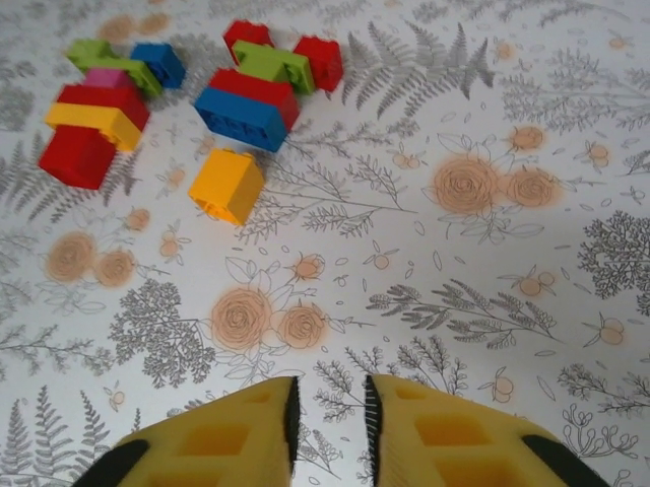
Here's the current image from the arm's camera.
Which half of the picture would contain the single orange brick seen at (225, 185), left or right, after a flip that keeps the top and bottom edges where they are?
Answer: Right
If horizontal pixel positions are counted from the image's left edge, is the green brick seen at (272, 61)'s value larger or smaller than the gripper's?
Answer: Smaller
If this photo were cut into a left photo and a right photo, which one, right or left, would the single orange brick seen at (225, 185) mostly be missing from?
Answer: Right
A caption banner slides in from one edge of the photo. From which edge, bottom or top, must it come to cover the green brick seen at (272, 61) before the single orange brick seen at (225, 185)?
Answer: Top
